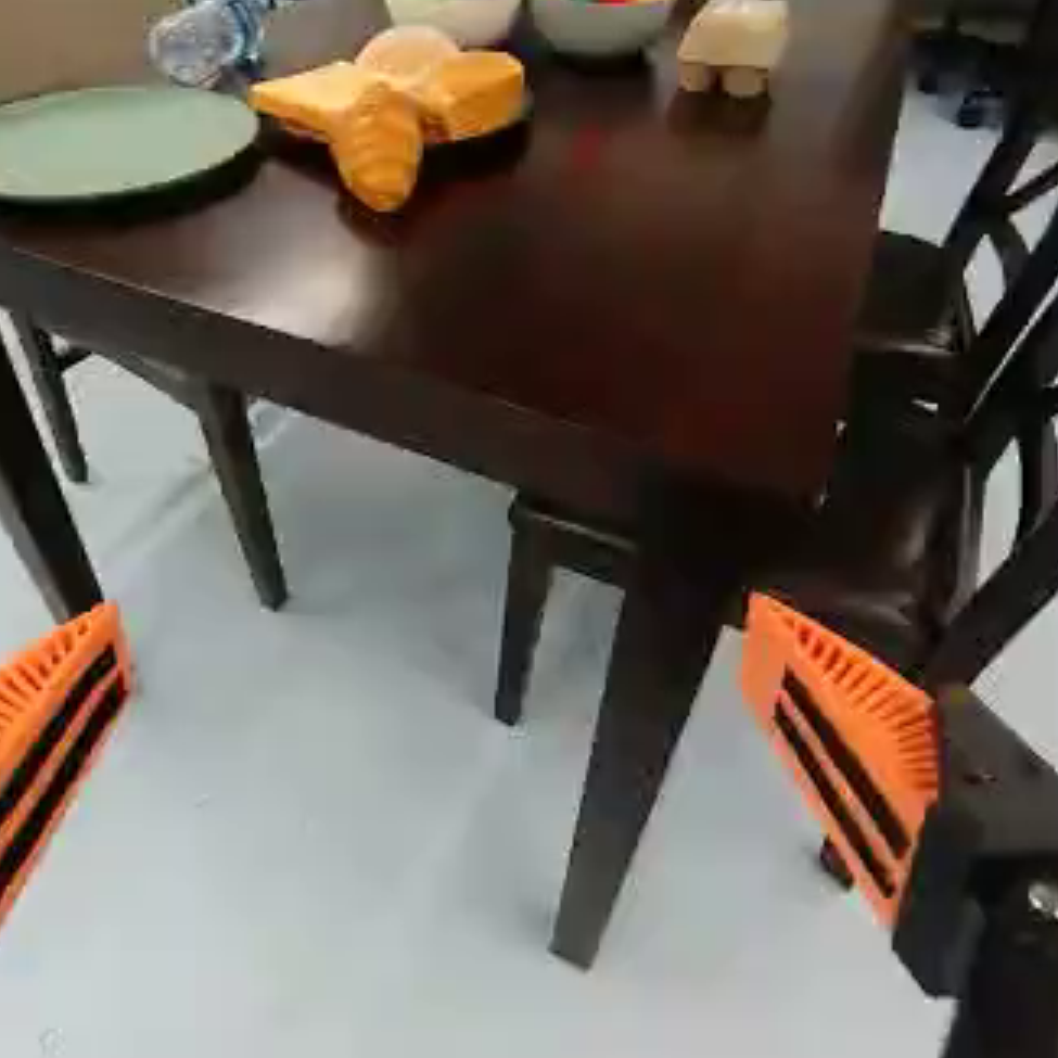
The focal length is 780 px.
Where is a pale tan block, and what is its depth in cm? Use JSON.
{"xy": [734, 43], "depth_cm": 72.5}
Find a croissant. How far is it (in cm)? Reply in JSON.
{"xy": [379, 151], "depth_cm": 53.9}
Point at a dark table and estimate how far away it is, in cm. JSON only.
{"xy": [665, 291], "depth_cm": 46.6}
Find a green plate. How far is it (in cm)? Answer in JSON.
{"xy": [99, 144], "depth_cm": 64.8}
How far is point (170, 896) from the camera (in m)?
0.869
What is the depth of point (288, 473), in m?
1.398
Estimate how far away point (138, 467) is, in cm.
141.1
